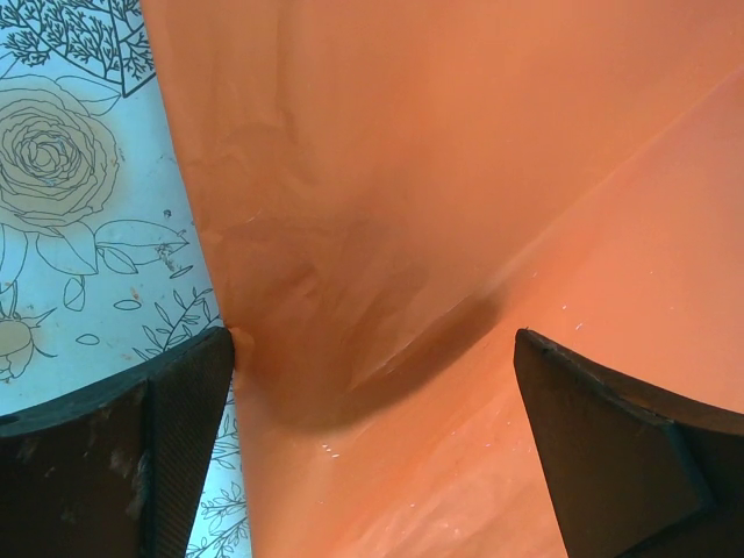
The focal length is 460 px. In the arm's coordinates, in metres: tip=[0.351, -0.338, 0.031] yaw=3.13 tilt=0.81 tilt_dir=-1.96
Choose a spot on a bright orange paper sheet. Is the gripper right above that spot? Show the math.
Bright orange paper sheet: pixel (424, 179)
Spot straight below the gripper: (354, 325)
Error right in the image ≈ 0.024 m
Error up in the image ≈ 0.052 m
Image right, in the arm's axes = (cos(yaw), sin(yaw)) = (cos(3.13), sin(3.13)) = (-1.000, 0.012)
Image up, in the arm's axes = (-sin(yaw), cos(yaw)) = (-0.012, -1.000)
Move = error right × image right + error up × image up = 0.024 × (-1.000, 0.012) + 0.052 × (-0.012, -1.000) = (-0.025, -0.052) m
New position = tip + move = (0.351, -0.338) + (-0.025, -0.052) = (0.326, -0.390) m
Length of the move = √((-0.025)² + (-0.052)²) = 0.058 m
Lined up (within 0.02 m)? 0.058 ≥ 0.02, so no
